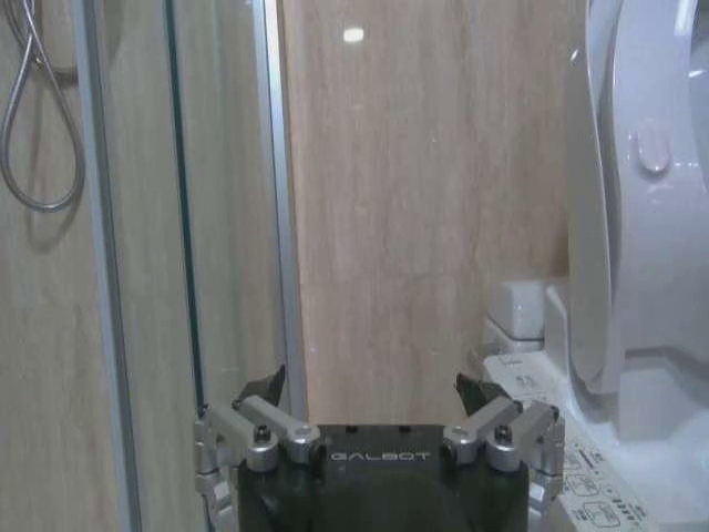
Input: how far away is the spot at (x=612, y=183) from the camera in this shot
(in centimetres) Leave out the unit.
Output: 38.1
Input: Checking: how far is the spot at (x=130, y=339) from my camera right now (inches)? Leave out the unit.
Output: 11.4
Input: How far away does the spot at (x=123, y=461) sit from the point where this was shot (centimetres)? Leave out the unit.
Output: 28.6
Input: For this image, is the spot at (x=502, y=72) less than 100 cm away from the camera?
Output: Yes.
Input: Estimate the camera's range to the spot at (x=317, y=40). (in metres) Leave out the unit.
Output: 0.727
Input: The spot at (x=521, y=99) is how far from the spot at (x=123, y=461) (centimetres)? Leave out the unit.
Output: 77.3
